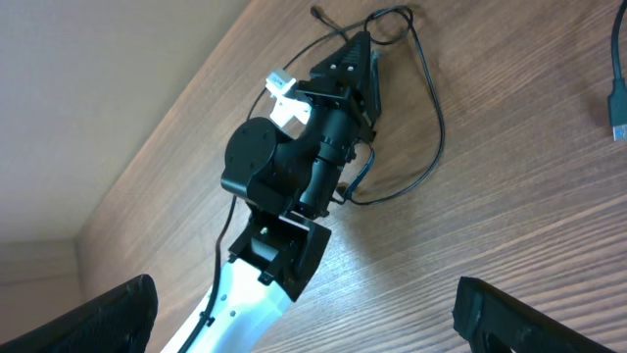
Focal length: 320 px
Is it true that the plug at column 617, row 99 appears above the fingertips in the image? Yes.
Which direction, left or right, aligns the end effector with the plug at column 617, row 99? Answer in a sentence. Relative to my fingers, the plug at column 617, row 99 is on my right.
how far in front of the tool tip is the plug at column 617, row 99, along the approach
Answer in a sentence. Moving straight along its axis, the tool tip reaches the level of the plug at column 617, row 99 after 18.0 cm.
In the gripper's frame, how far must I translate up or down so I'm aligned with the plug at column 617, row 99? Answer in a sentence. The up/down offset of the plug at column 617, row 99 from the tool axis, in the gripper frame, is 2.3 cm up.
